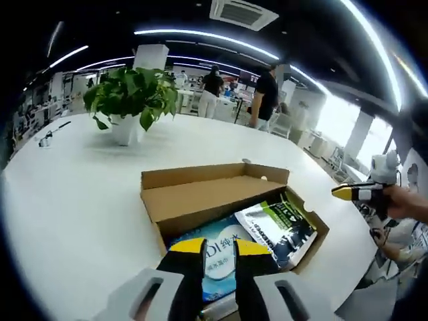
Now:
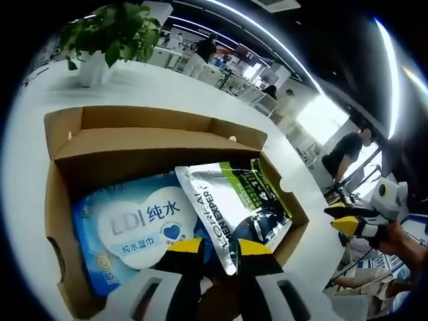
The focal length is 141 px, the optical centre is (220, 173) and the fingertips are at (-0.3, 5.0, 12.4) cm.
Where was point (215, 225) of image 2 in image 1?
[264, 243]
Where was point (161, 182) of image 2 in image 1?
[225, 223]
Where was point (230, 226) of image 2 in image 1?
[273, 242]
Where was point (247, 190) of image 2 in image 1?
[280, 218]
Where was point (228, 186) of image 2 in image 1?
[268, 217]
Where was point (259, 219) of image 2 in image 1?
[291, 235]
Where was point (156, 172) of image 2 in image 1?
[220, 218]
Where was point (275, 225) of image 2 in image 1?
[303, 237]
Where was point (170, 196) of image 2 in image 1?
[233, 231]
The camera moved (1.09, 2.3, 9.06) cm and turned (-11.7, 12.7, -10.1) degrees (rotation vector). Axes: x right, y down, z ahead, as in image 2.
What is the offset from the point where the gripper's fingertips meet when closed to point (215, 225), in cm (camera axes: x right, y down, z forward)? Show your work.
Match in image 1: (264, 243)
Lens distortion: too large to triangulate
Depth by eye ~ 12.7 cm
Right of the camera = (x - centre x) * depth / focal length = (215 - 220) * 12.7 / 141 = -0.5 cm
Down from the camera = (y - centre y) * depth / focal length = (225 - 173) * 12.7 / 141 = 4.7 cm
Offset = (right, down, depth) - fingertips = (-0.5, 4.7, 12.7) - (-0.3, 5.0, 12.4) = (-0.2, -0.3, 0.3) cm
Between the fingers? yes
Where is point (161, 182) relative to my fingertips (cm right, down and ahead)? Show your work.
Match in image 1: (225, 223)
Lens distortion: too large to triangulate
Depth by eye ~ 14.3 cm
Right of the camera ~ -6.4 cm
Down from the camera ~ 1.0 cm
Offset = (right, down, depth) - fingertips = (-6.4, 1.0, 14.3) - (-0.3, 5.0, 12.4) = (-6.1, -4.0, 1.9) cm
Between the fingers? no
